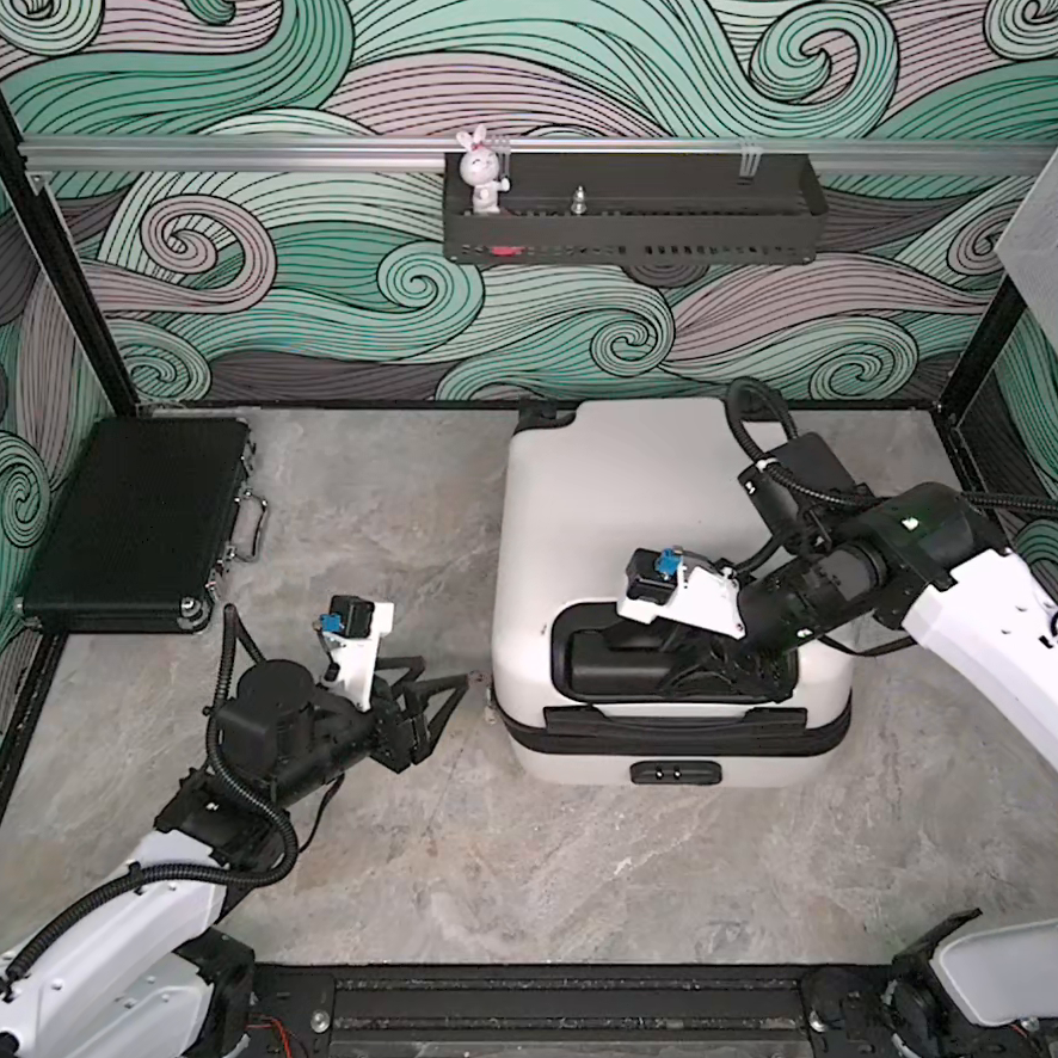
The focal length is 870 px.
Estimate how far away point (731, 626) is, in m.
0.63
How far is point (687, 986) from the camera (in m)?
0.77
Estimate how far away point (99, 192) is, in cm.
102.6
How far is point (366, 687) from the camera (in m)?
0.72
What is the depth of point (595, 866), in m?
0.83
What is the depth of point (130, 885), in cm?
54.5
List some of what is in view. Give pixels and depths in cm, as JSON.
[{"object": "black base rail", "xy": [885, 1013], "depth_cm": 74.5}, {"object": "black flat case", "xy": [143, 516], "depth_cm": 104.9}, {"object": "white bunny figurine", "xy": [479, 165], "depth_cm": 89.8}]
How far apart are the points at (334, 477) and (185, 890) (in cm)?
66.0
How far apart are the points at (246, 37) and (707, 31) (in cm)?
47.6
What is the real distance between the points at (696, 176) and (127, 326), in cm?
76.1
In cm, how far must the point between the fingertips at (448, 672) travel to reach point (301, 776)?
17.4
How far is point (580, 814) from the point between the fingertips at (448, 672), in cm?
21.2
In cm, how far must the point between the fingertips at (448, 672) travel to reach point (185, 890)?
30.5
